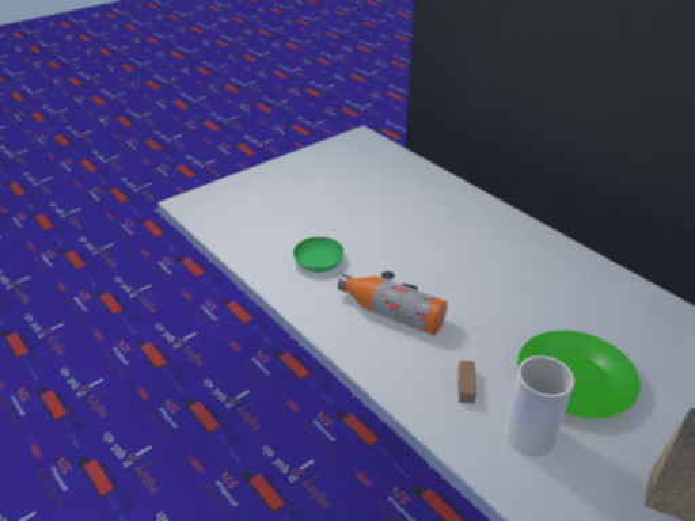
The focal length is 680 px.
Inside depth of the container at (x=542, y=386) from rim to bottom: 11.8 cm
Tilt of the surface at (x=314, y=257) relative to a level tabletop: 1 deg
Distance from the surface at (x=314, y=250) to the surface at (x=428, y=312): 29.5 cm
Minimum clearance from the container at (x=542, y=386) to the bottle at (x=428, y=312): 18.3 cm
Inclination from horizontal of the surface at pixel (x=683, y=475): 90 deg
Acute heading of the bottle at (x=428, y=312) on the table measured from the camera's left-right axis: 30 deg
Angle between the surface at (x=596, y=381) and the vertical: 90 deg
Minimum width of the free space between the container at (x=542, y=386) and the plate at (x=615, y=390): 1.4 cm
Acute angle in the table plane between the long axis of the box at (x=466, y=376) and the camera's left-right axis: 83 deg
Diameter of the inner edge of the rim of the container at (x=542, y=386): 6.4 cm
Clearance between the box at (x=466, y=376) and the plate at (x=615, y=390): 6.3 cm
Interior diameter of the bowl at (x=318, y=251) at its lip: 9.1 cm
